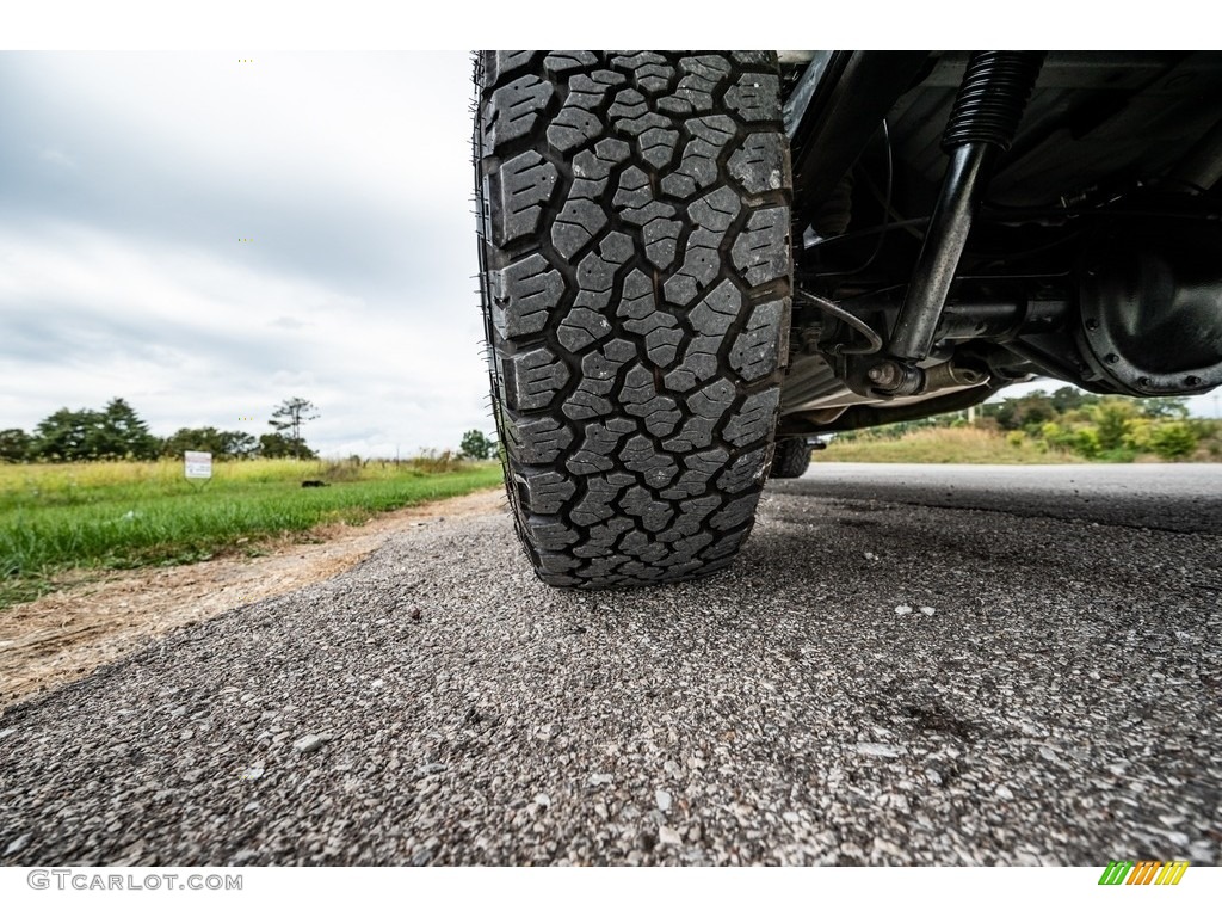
The nearer to the camera, of the point at x=1148, y=322 and the point at x=611, y=252, is the point at x=611, y=252.
A straight line from the point at x=686, y=128 to the suspension component at x=961, y=191 would be 291 mm long.
The estimated depth of the suspension component at x=961, y=191 from the camera is 596 mm.
